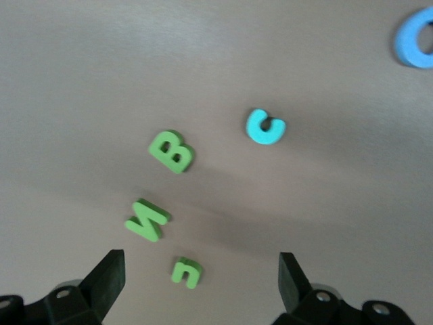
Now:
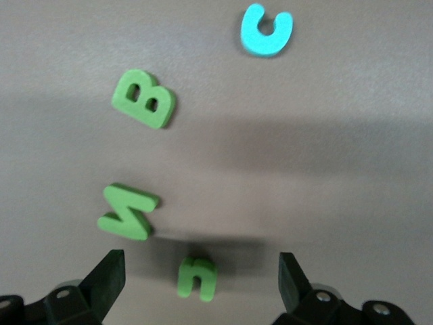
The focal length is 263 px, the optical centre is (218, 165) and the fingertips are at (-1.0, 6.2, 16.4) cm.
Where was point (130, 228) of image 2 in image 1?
[147, 232]
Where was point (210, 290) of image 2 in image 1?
[193, 282]
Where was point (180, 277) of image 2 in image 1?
[175, 269]
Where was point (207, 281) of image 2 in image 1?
[193, 275]
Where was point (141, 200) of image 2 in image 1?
[157, 216]
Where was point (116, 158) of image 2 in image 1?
[145, 185]
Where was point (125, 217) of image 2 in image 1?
[145, 224]
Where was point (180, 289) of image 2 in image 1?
[174, 277]
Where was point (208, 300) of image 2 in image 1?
[191, 287]
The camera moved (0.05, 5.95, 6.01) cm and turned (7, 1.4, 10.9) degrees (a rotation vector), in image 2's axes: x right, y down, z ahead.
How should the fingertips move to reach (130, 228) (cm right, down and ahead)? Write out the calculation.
In image 1: (147, 232)
Lens distortion: small
Corrected for the turn = (147, 232) rotated by (-7, -1.4, -10.9) degrees = (155, 282)
Parallax in y = 282 - 228 = 54 px
Pixels from centre = 282 - 165 = 117 px
Depth = (focal length * move down - pixels from centre * move ahead) / parallax = (263 * 5.95 - 117 * 6.01) / 54 = (1564.85 - 703.17) / 54 = 861.68 / 54 = 16.0 cm
Right of the camera = (x - centre x) * depth / focal length = (130 - 218) * 16.0 / 263 = -5.4 cm
Down from the camera = (y - centre y) * depth / focal length = (228 - 165) * 16.0 / 263 = 3.8 cm
From the fingertips = (right, down, depth) - fingertips = (-5.4, 3.8, 16.0) - (-1.0, 6.2, 16.4) = (-4.4, -2.4, -0.4) cm
Would closing now pinch that exact spot? no
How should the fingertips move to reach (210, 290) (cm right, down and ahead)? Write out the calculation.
In image 1: (193, 282)
Lens distortion: small
Corrected for the turn = (193, 282) rotated by (-7, -1.4, -10.9) degrees = (212, 326)
Parallax in y = 326 - 290 = 36 px
Pixels from centre = 326 - 165 = 161 px
Depth = (focal length * move down - pixels from centre * move ahead) / parallax = (263 * 5.95 - 161 * 6.01) / 36 = (1564.85 - 967.61) / 36 = 597.24 / 36 = 16.6 cm
Right of the camera = (x - centre x) * depth / focal length = (210 - 218) * 16.6 / 263 = -0.5 cm
Down from the camera = (y - centre y) * depth / focal length = (290 - 165) * 16.6 / 263 = 7.9 cm
From the fingertips = (right, down, depth) - fingertips = (-0.5, 7.9, 16.6) - (-1.0, 6.2, 16.4) = (0.5, 1.7, 0.2) cm
Would closing now pinch that exact spot? maybe
